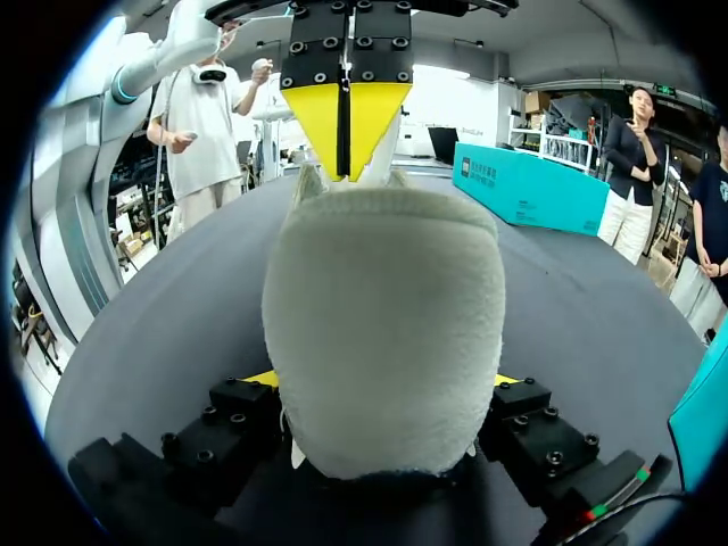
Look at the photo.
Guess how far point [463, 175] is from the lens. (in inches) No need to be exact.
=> 24
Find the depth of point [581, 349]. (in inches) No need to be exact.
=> 6
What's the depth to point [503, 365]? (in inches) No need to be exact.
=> 6
